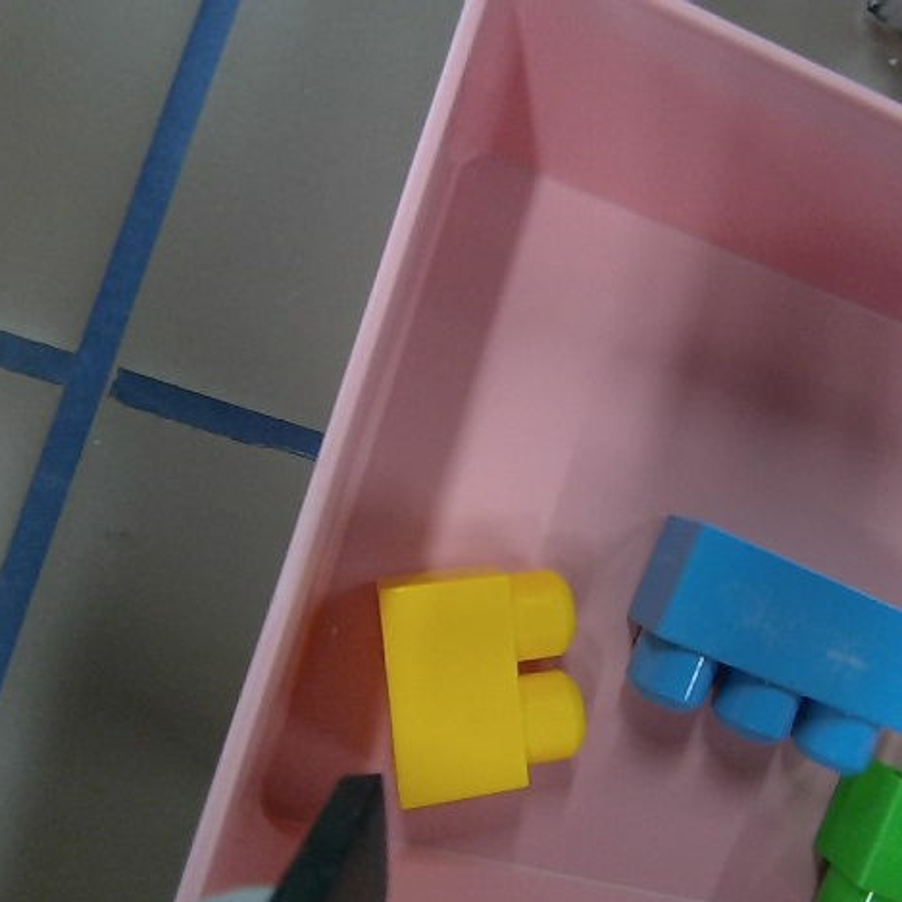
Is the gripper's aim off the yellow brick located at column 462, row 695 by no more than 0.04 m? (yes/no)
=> No.
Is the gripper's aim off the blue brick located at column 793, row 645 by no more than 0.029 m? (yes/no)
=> No.
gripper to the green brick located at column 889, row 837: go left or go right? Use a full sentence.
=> The lateral correction needed for the green brick located at column 889, row 837 is to the right.
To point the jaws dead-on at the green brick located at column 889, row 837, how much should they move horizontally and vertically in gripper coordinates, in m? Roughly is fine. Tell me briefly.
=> You'd move 0.09 m to the right and 0.08 m down.
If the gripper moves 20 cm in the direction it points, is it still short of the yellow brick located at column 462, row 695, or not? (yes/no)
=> No.
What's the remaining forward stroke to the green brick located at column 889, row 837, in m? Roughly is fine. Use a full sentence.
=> Counting only the direction the gripper points, the green brick located at column 889, row 837 is ahead of the jaw tips by 0.13 m.
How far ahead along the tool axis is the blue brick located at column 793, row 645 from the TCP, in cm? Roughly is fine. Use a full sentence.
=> Ignoring sideways offset, the blue brick located at column 793, row 645 is ahead of the fingertips along the approach axis by 12 cm.
